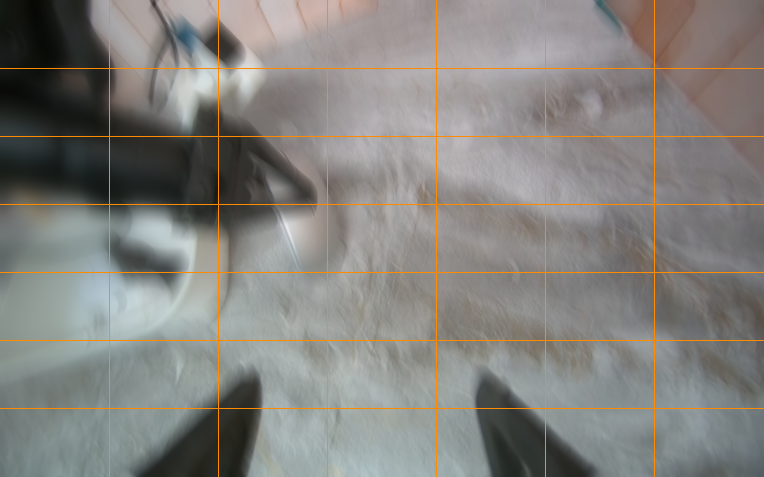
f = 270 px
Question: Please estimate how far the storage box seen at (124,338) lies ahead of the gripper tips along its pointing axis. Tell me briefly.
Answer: Roughly 5.1 in.

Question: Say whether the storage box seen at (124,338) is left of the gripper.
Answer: Yep.

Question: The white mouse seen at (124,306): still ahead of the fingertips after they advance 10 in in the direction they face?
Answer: Nope.

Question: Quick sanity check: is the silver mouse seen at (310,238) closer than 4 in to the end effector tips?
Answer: Nope.

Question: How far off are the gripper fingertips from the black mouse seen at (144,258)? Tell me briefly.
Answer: Around 13.6 in to the black mouse seen at (144,258).

